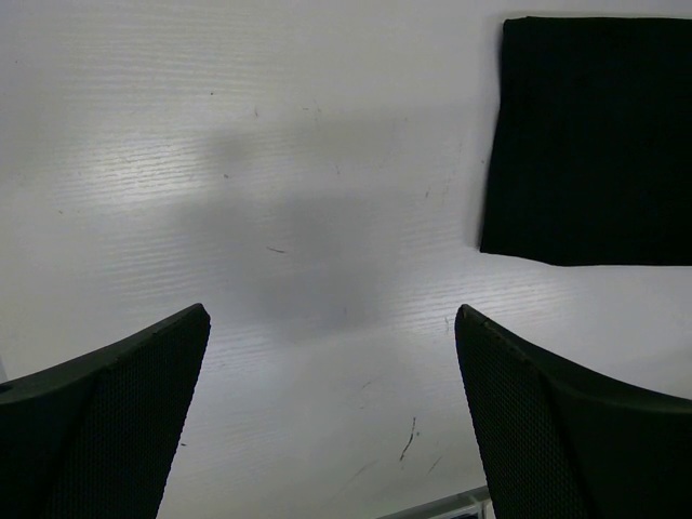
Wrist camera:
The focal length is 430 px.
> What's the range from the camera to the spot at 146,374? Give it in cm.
about 10.3 cm
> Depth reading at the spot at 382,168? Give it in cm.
about 29.4 cm
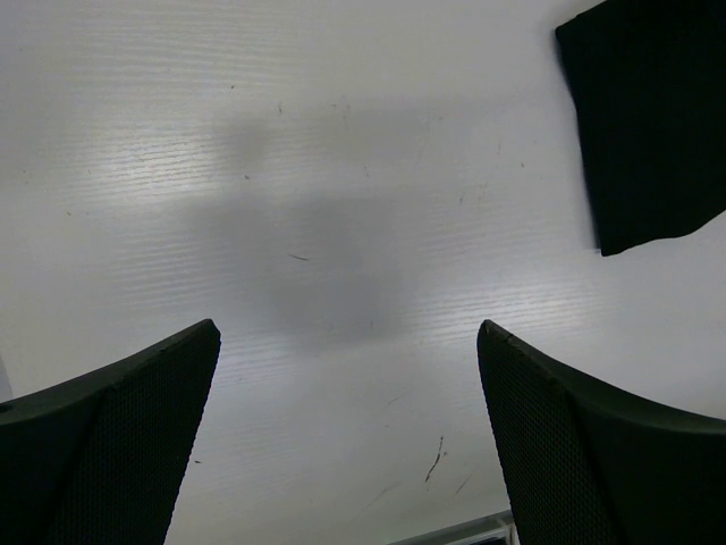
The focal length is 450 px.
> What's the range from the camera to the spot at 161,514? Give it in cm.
about 10.7 cm
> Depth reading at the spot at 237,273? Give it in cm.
about 27.3 cm
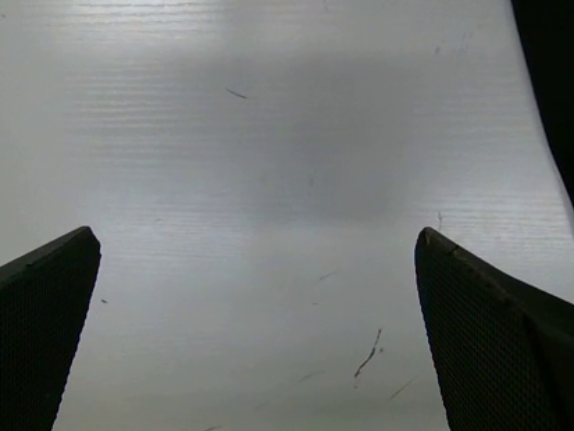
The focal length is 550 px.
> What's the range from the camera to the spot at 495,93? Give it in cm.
about 31.4 cm
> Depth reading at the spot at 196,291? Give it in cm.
about 34.5 cm
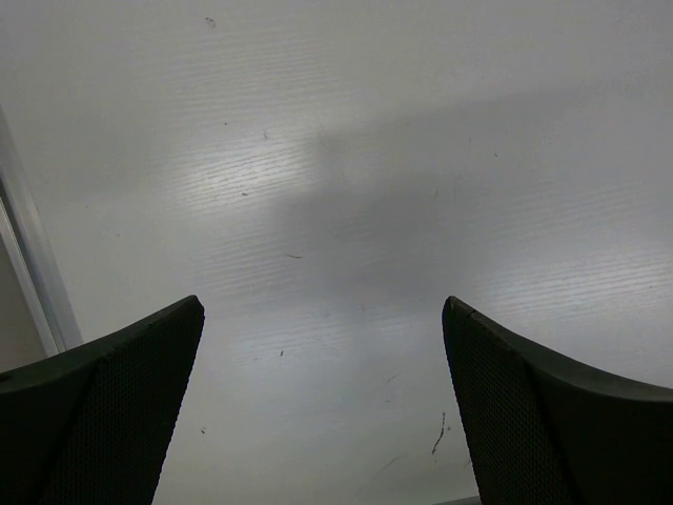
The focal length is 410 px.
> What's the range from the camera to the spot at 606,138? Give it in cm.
about 29.9 cm
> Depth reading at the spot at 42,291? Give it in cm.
about 31.7 cm
